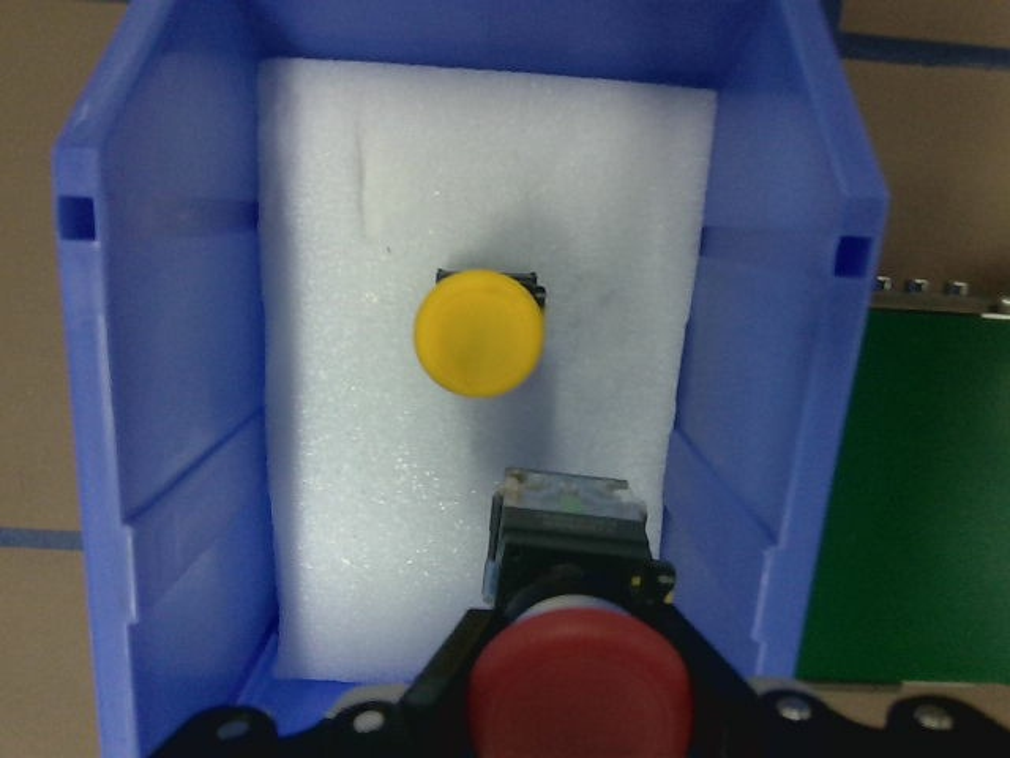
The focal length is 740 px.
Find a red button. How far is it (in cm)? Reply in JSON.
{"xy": [584, 682], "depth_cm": 12.0}
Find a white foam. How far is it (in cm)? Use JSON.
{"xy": [401, 172], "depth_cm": 29.0}
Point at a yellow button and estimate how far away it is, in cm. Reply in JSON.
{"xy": [478, 327], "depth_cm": 21.3}
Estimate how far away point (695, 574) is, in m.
0.280
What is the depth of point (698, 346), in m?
0.290
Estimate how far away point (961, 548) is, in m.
0.305
